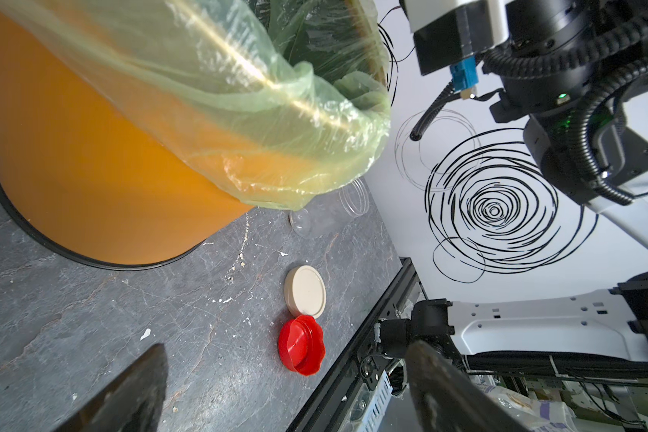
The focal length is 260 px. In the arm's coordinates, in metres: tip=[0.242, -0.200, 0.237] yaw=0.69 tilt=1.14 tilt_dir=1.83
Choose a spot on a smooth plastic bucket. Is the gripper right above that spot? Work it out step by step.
Smooth plastic bucket: at (82, 172)
Where the gripper would land: (123, 353)
Gap right in the image ≈ -0.078 m
Gap up in the image ≈ 0.080 m
Image right, in the arm's axes = (cos(yaw), sin(yaw)) = (cos(0.69), sin(0.69)) = (0.771, 0.637)
Image up, in the arm's axes = (-sin(yaw), cos(yaw)) = (-0.637, 0.771)
Move = gap right × image right + gap up × image up = -0.078 × (0.771, 0.637) + 0.080 × (-0.637, 0.771) = (-0.111, 0.012) m
New position = tip + move = (0.242, -0.200) + (-0.111, 0.012) = (0.131, -0.188) m
Distance to move = √((-0.111)² + 0.012²) = 0.112 m
Lined up (within 0.02 m)? 0.112 ≥ 0.02, so no
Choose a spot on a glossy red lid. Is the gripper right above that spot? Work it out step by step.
Glossy red lid: at (299, 348)
Where the gripper would land: (123, 353)
Gap right in the image ≈ 0.233 m
Gap up in the image ≈ 0.006 m
Image right, in the arm's axes = (cos(yaw), sin(yaw)) = (cos(0.69), sin(0.69)) = (0.771, 0.637)
Image up, in the arm's axes = (-sin(yaw), cos(yaw)) = (-0.637, 0.771)
Move = gap right × image right + gap up × image up = 0.233 × (0.771, 0.637) + 0.006 × (-0.637, 0.771) = (0.176, 0.153) m
New position = tip + move = (0.242, -0.200) + (0.176, 0.153) = (0.418, -0.047) m
Distance to move = √(0.176² + 0.153²) = 0.233 m
Lined up (within 0.02 m)? 0.233 ≥ 0.02, so no
